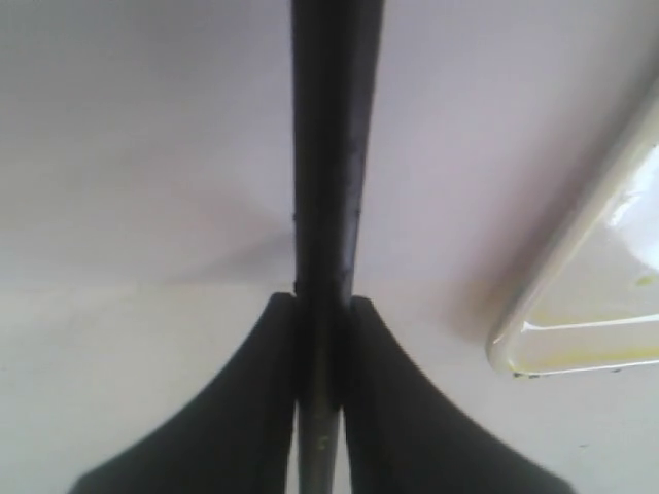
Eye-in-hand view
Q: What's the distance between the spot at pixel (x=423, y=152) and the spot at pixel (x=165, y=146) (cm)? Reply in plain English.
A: Close to 5.4 cm.
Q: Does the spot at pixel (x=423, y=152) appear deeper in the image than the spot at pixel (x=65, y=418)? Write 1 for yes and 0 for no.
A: 0
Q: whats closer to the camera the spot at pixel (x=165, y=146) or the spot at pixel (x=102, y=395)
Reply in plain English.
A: The spot at pixel (x=165, y=146) sits closer.
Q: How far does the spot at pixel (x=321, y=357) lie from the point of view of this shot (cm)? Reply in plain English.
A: Approximately 11.2 cm.
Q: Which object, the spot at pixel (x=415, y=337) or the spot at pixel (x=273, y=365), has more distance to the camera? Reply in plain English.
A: The spot at pixel (x=415, y=337) is the farther one.
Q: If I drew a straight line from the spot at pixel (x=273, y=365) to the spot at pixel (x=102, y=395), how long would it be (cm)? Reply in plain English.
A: Straight line: 9.0 cm.
